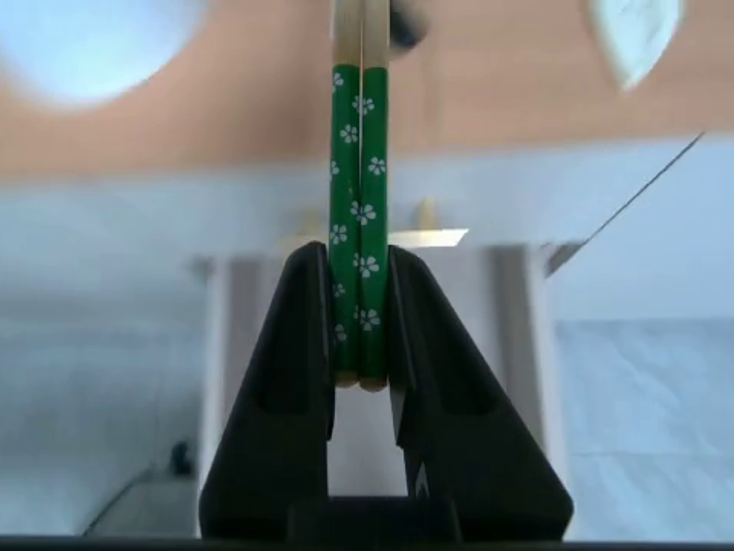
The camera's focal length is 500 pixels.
How far off is pixel x=262, y=118 from whoever took this picture? [cm] Tell me briefly.
Answer:
I'd say 28.4 cm.
From this vantage point, how far off is pixel x=2, y=489? [cm] Tell me briefly.
Answer:
Its depth is about 98.5 cm.
Find which of pixel x=101, y=360 and pixel x=678, y=46 lies farther from the camera. Tell me briefly.
Answer:
Pixel x=101, y=360 is the more distant one.
